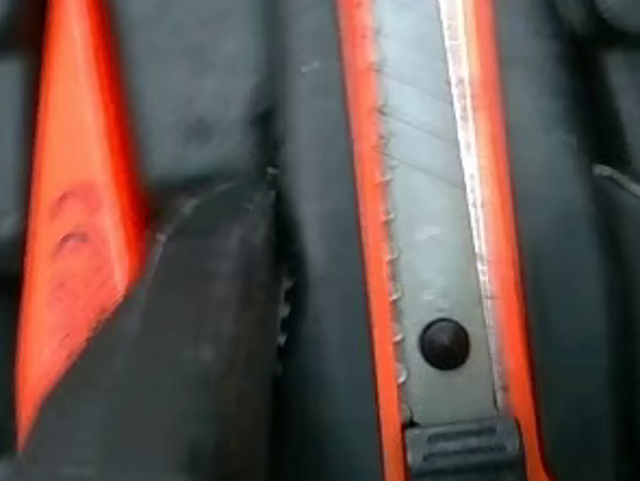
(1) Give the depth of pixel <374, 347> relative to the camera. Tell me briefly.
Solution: Somewhere near 3.4 inches.
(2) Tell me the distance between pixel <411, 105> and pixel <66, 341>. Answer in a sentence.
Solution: They're about 1.7 inches apart.
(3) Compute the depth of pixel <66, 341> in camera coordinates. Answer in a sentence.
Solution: It's about 3.7 inches away.
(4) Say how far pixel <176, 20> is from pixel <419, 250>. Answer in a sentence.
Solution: It comes to 1.5 inches.
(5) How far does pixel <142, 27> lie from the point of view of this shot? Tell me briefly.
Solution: Roughly 3.9 inches.
